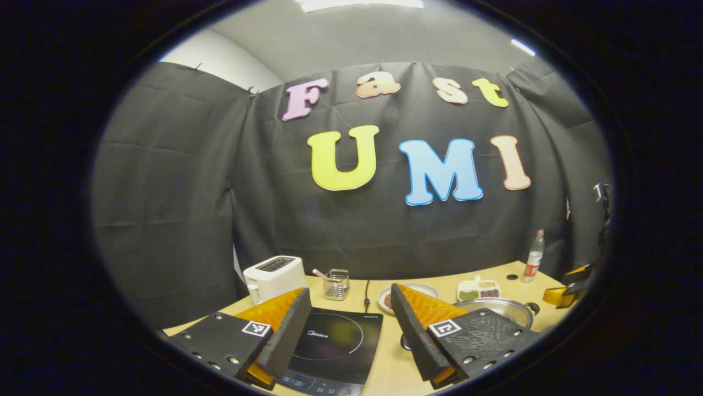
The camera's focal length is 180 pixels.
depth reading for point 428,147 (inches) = 28.4
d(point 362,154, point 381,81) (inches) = 23.1
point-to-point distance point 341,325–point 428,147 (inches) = 32.9
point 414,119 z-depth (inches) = 29.3
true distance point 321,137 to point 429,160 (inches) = 21.1
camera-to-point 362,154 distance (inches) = 30.6
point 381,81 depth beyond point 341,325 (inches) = 18.7
